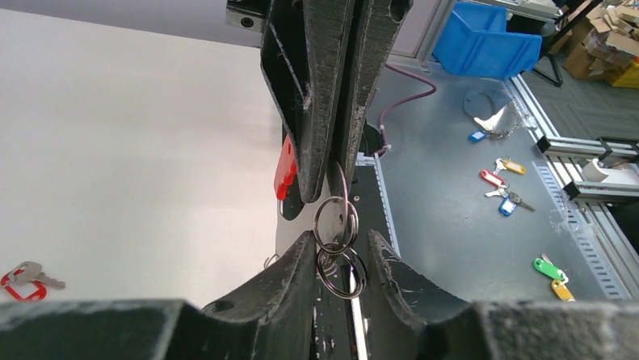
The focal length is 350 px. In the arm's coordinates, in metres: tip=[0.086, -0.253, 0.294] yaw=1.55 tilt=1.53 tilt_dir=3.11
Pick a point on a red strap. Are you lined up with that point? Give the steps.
Red strap: at (286, 170)
Where the gripper would land, going straight down: (340, 236)
Offset right in the picture ≈ -0.025 m
Offset up in the picture ≈ 0.068 m
Picture right, in the arm's axes = (cos(yaw), sin(yaw)) = (cos(1.55), sin(1.55)) = (0.021, 1.000)
Picture up, in the arm's axes = (-sin(yaw), cos(yaw)) = (-1.000, 0.021)
Move = offset right × picture right + offset up × picture up = -0.025 × (0.021, 1.000) + 0.068 × (-1.000, 0.021) = (-0.069, -0.024) m
Target = tip + move = (0.086, -0.253) + (-0.069, -0.024) = (0.017, -0.277) m
Length of the move = √((-0.069)² + (-0.024)²) = 0.073 m
Lined up (within 0.02 m)? 0.073 ≥ 0.02, so no
